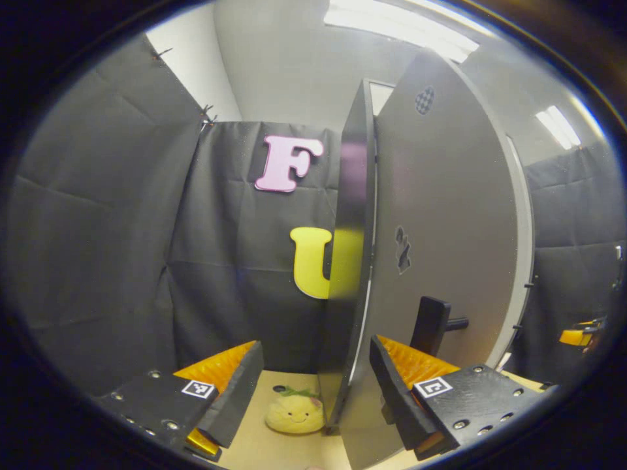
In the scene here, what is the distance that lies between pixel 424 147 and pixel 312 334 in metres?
0.934

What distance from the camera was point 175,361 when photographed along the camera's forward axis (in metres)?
0.671

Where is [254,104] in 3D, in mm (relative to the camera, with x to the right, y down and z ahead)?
(-806, -2042, 2262)

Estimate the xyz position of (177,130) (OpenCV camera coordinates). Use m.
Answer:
(-0.650, -0.570, 0.721)

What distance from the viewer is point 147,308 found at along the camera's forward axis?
59.9 centimetres

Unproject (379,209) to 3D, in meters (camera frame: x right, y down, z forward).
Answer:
(0.119, -0.051, 0.359)

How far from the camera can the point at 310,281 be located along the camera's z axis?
2.869 feet

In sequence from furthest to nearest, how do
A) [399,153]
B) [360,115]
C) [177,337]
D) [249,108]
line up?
[249,108]
[177,337]
[360,115]
[399,153]

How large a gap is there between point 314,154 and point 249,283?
77.6cm

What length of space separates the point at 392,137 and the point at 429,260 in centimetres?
25.3

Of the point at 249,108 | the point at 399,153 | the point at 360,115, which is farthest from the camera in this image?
the point at 249,108

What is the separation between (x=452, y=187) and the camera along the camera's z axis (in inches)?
6.83

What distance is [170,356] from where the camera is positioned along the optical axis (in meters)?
0.647

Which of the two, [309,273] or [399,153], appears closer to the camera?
[399,153]

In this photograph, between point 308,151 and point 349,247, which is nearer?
point 349,247

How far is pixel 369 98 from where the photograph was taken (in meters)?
0.375

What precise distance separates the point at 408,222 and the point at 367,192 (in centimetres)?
12.0

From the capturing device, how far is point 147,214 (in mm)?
637

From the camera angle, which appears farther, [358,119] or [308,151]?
[308,151]

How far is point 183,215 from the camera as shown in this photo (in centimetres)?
86.0

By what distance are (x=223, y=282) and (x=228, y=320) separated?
0.688ft

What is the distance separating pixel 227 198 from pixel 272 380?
104.0 centimetres

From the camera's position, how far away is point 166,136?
655mm
